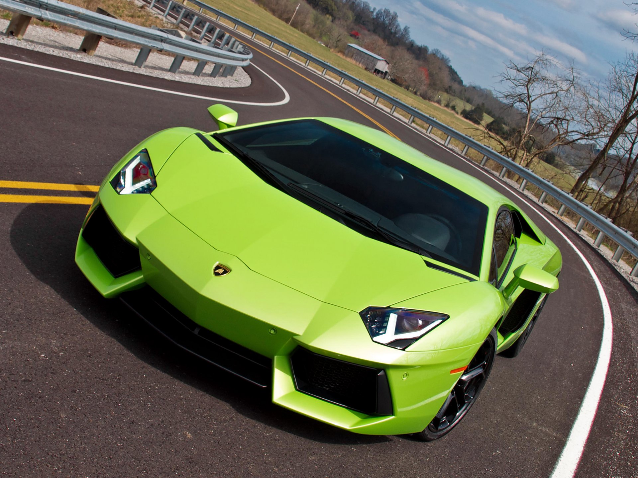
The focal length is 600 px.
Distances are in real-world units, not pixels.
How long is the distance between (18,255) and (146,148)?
3.42ft

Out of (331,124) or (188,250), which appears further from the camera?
(331,124)

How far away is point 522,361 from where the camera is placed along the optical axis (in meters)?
5.41

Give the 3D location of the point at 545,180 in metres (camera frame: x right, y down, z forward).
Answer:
(7.13, -1.83, 18.78)

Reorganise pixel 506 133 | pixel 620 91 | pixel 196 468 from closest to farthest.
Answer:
1. pixel 196 468
2. pixel 620 91
3. pixel 506 133

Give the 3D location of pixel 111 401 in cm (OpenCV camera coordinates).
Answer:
(-98, 77, 281)

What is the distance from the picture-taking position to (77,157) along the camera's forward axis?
600 centimetres

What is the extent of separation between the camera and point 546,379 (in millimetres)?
5234

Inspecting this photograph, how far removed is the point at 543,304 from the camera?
5.71 meters

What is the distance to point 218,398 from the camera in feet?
10.2

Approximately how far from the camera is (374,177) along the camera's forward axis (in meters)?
4.16

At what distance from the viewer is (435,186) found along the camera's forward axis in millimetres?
4277

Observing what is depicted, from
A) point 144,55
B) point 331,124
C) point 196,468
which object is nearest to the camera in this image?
point 196,468

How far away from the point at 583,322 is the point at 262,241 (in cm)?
557

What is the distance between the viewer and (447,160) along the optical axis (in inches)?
768

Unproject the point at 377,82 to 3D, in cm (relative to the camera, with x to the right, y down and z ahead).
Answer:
(716, -1901, 7250)

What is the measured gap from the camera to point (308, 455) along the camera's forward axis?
3.00 meters

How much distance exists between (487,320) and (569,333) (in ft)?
12.8

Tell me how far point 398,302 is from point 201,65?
42.2 ft

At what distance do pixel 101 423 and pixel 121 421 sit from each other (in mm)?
86

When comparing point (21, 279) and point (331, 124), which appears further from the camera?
point (331, 124)

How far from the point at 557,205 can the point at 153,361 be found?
19.8 m

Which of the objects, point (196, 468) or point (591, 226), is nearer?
point (196, 468)
